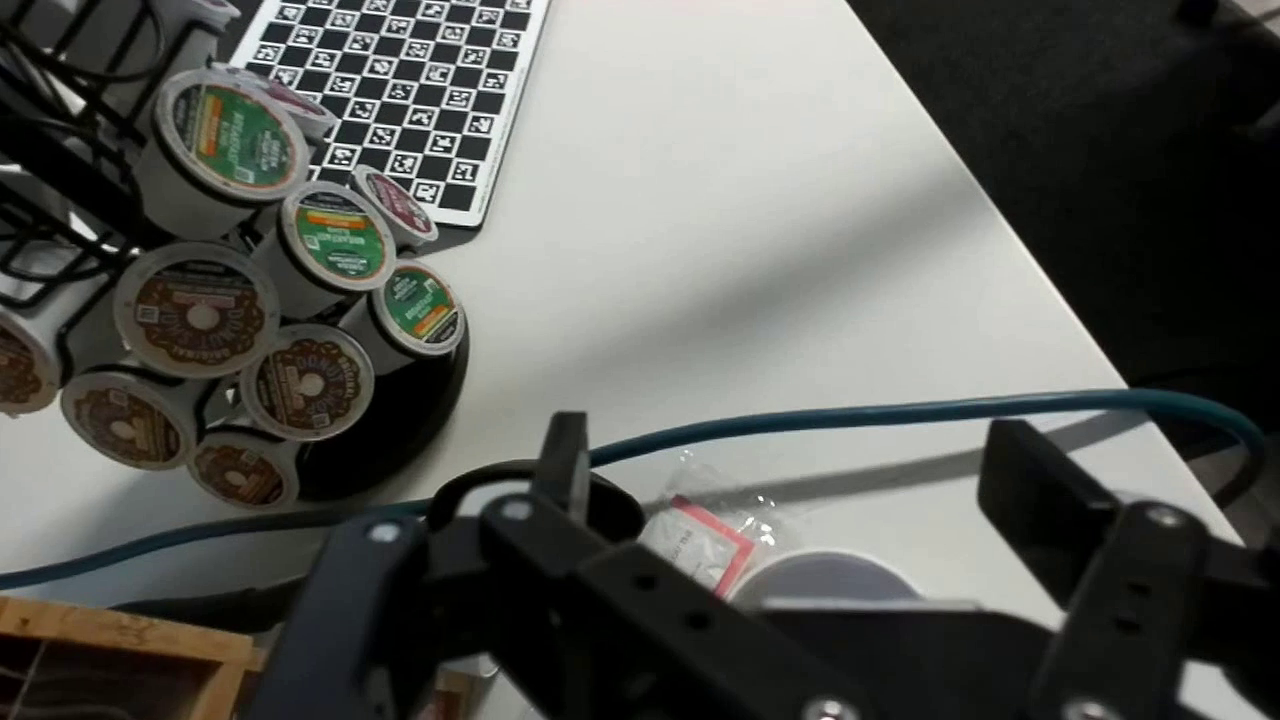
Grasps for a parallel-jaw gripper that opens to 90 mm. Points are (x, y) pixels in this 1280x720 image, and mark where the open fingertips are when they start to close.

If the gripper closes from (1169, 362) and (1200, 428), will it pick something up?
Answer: No

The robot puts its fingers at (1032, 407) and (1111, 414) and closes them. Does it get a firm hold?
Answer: No

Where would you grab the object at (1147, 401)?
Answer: [[1081, 375], [1106, 440]]

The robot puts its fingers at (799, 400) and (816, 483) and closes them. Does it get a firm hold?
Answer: Yes

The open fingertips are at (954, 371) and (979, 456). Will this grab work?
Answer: No

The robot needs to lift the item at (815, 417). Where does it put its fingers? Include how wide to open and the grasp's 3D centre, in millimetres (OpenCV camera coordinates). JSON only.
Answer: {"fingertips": [[776, 401], [788, 484]], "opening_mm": 39, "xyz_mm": [60, 34, 321]}

